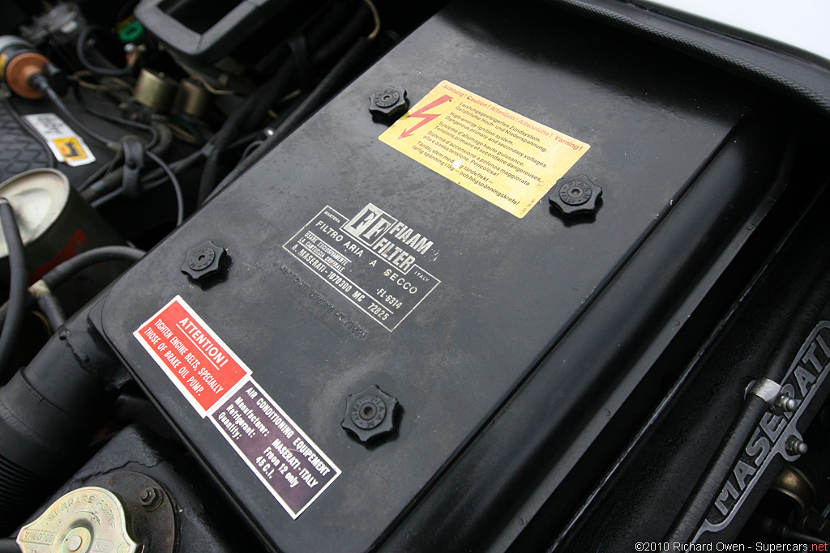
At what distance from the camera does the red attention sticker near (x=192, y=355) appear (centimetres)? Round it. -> 49 cm.
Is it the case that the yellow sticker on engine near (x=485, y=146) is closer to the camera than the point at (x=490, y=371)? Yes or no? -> No.
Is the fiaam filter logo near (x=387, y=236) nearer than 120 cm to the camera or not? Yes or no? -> Yes.
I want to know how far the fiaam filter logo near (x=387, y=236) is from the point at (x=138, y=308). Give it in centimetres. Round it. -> 19 cm.
